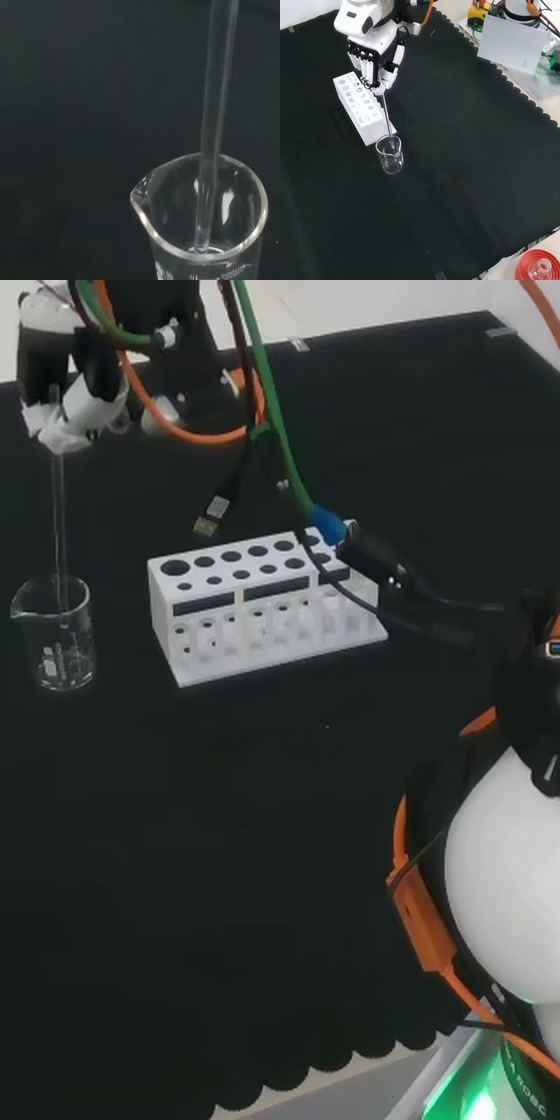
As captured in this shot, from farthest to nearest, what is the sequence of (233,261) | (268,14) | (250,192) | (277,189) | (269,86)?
(268,14)
(269,86)
(277,189)
(250,192)
(233,261)

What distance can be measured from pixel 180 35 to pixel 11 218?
241 mm

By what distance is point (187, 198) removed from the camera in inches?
12.88

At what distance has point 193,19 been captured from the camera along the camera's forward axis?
54.8 centimetres

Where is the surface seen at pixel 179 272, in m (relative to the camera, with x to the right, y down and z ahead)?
(0.021, 0.071, 0.289)

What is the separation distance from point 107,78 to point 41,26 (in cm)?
10.8

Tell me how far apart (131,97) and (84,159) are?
0.077 m

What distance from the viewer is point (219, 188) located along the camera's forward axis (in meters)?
0.318

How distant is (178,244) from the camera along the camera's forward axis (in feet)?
1.173

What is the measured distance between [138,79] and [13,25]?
0.513 ft

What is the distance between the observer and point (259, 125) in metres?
0.447

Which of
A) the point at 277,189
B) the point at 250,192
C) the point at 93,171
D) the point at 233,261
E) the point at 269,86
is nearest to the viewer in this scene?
the point at 233,261

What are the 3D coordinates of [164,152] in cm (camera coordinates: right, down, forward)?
(2.0, 1.0, 44.0)

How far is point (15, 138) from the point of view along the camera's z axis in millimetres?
468

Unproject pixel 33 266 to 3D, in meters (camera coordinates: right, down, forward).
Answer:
(-0.074, 0.089, 0.386)

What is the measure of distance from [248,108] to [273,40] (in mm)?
91

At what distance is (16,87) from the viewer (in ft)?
1.674

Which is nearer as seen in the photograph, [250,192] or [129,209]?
[250,192]

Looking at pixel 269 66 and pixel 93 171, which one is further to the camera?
pixel 269 66

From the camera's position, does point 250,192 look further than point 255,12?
No

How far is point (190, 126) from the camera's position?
0.455 meters

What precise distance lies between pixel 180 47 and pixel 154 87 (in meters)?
0.057

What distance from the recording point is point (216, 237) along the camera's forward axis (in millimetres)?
362
